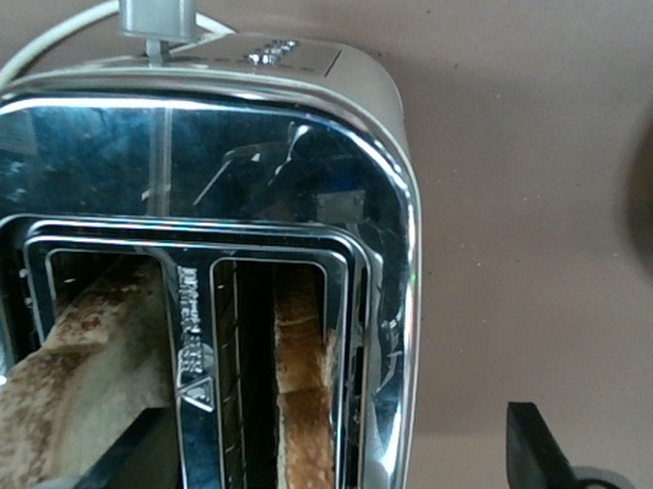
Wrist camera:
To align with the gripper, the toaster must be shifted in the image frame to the right.
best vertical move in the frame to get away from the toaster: down
